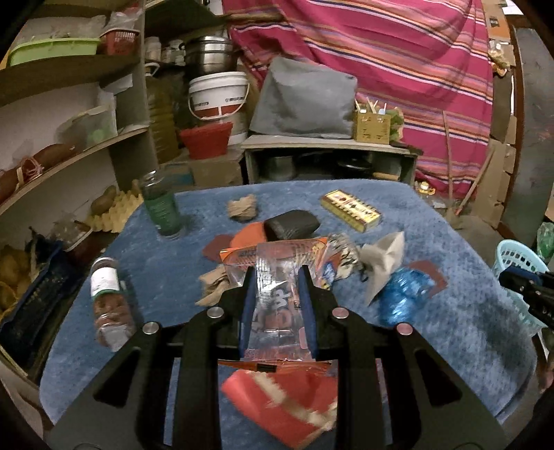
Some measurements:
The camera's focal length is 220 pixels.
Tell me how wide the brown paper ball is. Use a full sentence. To fit around the brown paper ball, the fingers should spread 60 millimeters.
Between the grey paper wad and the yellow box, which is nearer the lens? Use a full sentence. Measured from the camera, the closer of the yellow box and the grey paper wad is the grey paper wad.
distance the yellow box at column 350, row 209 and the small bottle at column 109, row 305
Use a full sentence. The direct distance between the yellow box and the small bottle works out to 411 millimeters.
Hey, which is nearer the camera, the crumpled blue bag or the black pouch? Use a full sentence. The nearer to the camera, of the crumpled blue bag and the black pouch, is the crumpled blue bag.
